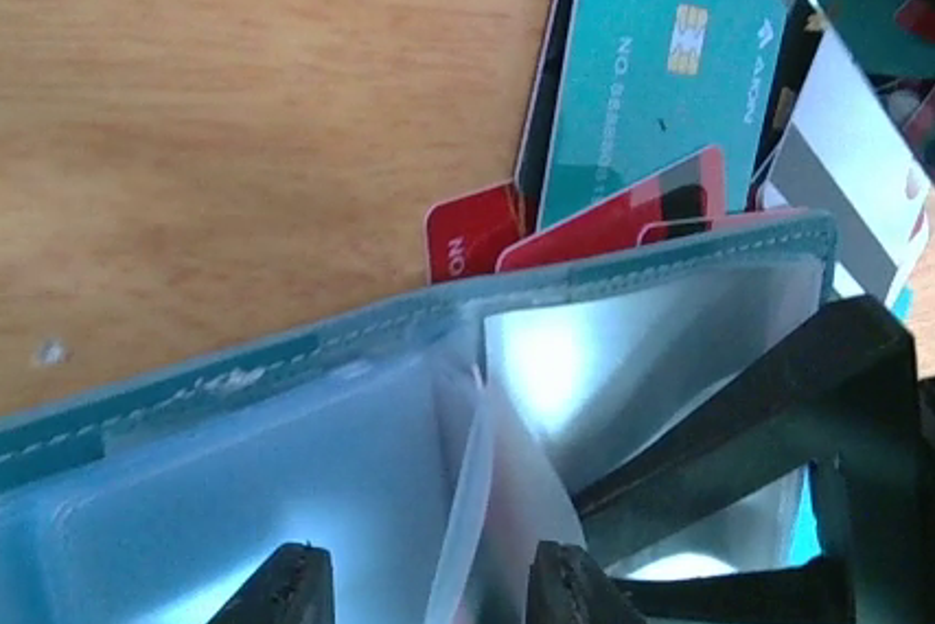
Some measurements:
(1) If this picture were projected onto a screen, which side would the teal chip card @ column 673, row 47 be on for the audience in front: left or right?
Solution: right
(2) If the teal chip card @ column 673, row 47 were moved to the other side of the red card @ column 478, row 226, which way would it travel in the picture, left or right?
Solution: left
